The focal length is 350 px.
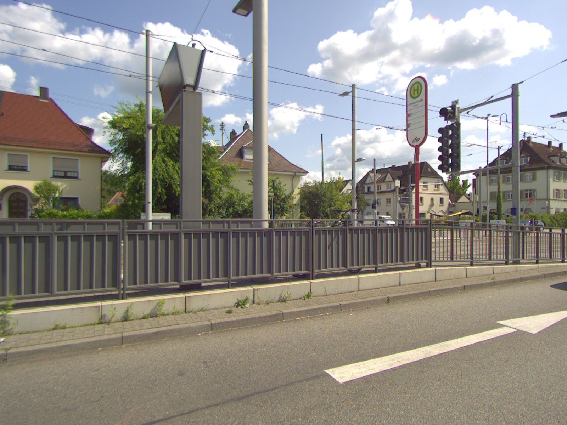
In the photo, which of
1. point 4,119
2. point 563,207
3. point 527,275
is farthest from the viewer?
point 563,207

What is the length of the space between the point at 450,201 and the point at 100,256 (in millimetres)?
80138

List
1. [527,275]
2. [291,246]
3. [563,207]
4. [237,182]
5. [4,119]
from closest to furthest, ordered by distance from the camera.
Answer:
[291,246]
[527,275]
[4,119]
[237,182]
[563,207]

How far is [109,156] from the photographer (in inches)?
1042

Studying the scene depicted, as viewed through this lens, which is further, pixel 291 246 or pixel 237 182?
pixel 237 182

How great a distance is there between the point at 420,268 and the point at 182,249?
4.59 metres

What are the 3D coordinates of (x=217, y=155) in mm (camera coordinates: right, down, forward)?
(-6420, -5365, 34261)

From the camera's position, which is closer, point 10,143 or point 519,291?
point 519,291

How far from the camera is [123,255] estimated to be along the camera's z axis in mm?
4445

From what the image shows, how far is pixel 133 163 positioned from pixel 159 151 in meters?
2.57

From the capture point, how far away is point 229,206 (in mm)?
28571

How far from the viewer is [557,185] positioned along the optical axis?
6077 centimetres

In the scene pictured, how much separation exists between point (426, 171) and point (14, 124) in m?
67.3

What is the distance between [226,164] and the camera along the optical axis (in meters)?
29.7

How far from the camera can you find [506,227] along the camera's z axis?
336 inches

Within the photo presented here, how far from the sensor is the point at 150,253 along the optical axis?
15.1 feet

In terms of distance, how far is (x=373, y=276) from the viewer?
20.5 feet

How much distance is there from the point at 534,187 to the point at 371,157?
4166 centimetres

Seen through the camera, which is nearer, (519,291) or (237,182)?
(519,291)

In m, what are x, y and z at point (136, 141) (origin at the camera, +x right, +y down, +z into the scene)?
(-11.14, -5.16, 26.81)

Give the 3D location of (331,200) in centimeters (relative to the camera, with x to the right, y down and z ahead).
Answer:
(560, -129, 4024)

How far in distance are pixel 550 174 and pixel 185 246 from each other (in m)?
72.9

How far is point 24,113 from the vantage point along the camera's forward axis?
2759 cm
